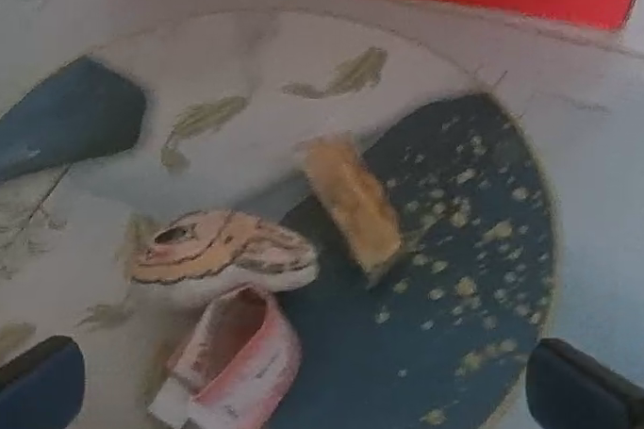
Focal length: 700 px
In photo terms, if a rope tied to the painted fish-shaped stone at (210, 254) is pulled leftwards, does the painted fish-shaped stone move toward the centre or away from the centre? Away from the centre.
If you had to point to where the painted fish-shaped stone is, would you point right or left of centre? Left.
